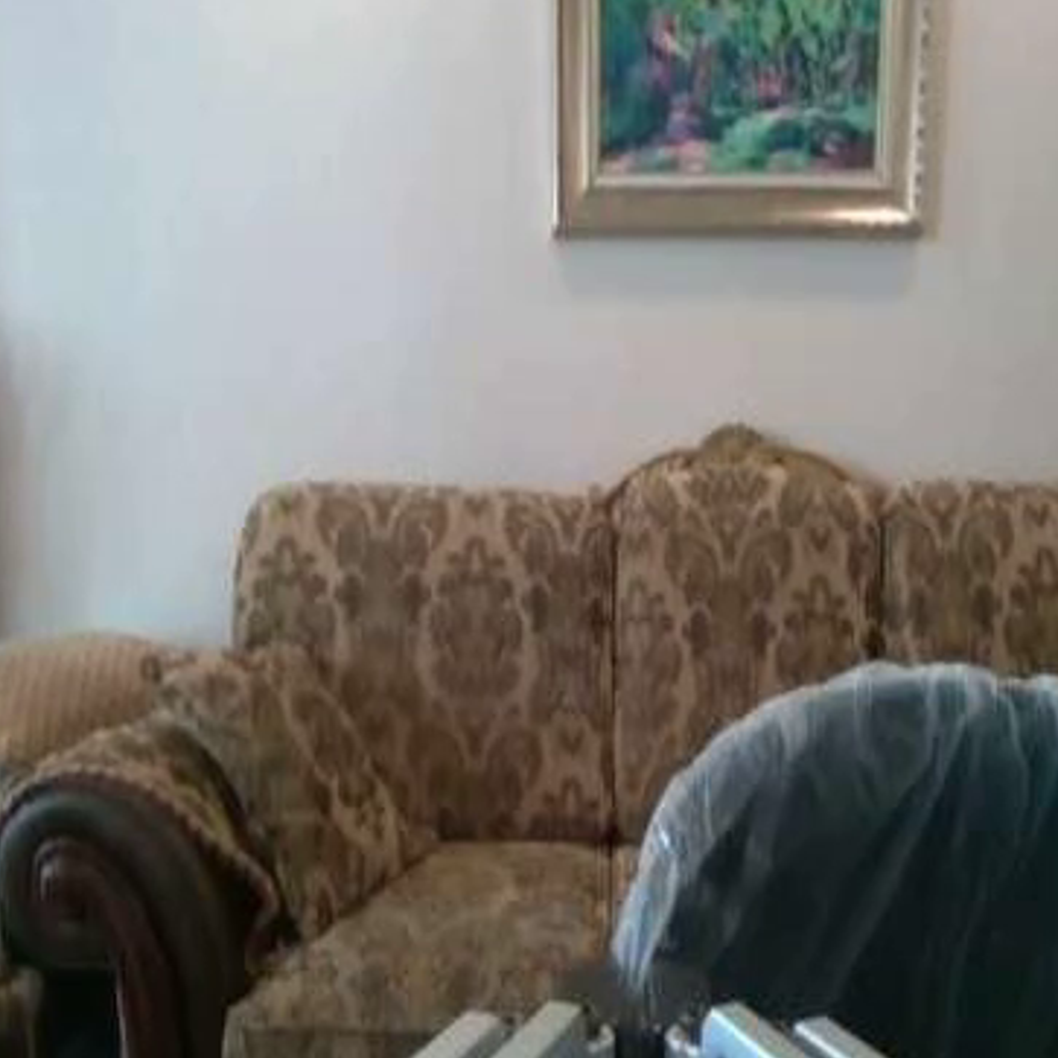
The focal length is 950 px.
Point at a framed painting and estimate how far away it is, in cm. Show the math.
Position in the image: (735, 100)
Endpoints: (561, 102), (925, 102)
Size in the image = 925 - 561 = 364 px
True size ≈ 78.1 cm
Distance = focal length × true size / size in the image = 950 × 78.1 / 364 = 203.8 cm
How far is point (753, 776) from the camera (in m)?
0.255
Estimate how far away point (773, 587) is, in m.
1.837
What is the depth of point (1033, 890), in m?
0.291
